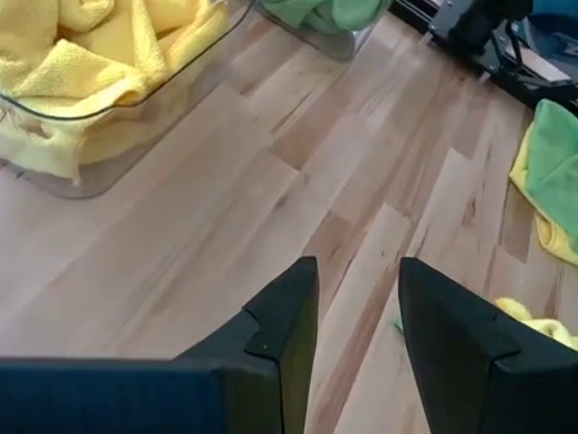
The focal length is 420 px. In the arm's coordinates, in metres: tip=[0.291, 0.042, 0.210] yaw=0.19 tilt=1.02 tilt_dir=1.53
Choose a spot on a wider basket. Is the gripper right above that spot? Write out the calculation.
Wider basket: pixel (140, 120)
Where the gripper would land: (222, 419)
Error right in the picture ≈ -0.101 m
Error up in the picture ≈ 0.191 m
Picture right, in the arm's axes = (cos(yaw), sin(yaw)) = (cos(0.19), sin(0.19)) = (0.982, 0.189)
Picture up, in the arm's axes = (-sin(yaw), cos(yaw)) = (-0.189, 0.982)
Move = error right · picture right + error up · picture up = -0.101 · (0.982, 0.189) + 0.191 · (-0.189, 0.982) = (-0.135, 0.168) m
New position = tip + move = (0.291, 0.042) + (-0.135, 0.168) = (0.156, 0.210) m
Length of the move = √((-0.135)² + 0.168²) = 0.216 m
Lined up (within 0.02 m)? 0.216 ≥ 0.02, so no
